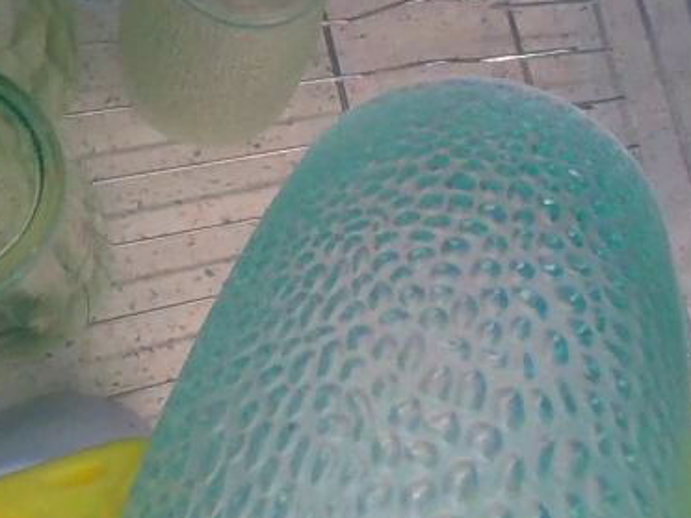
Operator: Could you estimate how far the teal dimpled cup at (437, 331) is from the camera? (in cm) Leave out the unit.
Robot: 6.6
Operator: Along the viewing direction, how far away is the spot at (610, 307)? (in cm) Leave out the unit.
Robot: 7.1
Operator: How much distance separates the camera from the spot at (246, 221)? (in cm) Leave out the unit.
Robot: 35.3
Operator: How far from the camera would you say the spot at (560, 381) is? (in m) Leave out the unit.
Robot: 0.064
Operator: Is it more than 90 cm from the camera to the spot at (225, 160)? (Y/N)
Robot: N
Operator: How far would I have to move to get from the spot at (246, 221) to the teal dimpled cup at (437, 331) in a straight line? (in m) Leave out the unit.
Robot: 0.294
